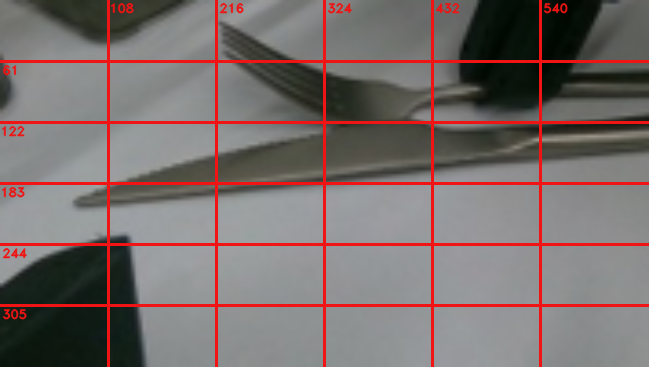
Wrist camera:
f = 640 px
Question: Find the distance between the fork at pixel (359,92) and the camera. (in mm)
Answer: 204mm.

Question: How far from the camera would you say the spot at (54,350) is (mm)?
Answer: 73mm.

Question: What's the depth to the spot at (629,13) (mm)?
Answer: 258mm.

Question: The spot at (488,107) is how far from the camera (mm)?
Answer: 209mm.

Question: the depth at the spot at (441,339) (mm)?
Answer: 148mm.

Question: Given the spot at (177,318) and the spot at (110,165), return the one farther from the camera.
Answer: The spot at (110,165).

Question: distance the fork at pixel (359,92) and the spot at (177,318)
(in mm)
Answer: 93mm.

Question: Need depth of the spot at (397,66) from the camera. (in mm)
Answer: 224mm.

